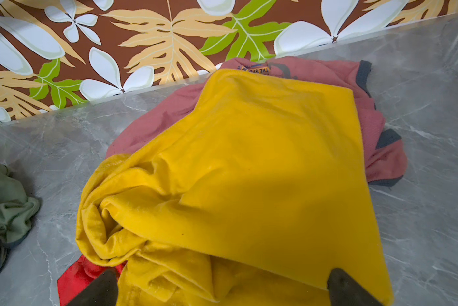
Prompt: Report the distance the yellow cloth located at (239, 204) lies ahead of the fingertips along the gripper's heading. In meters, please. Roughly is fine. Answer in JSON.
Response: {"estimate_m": 0.08}

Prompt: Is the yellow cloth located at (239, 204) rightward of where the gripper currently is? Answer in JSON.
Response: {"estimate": true}

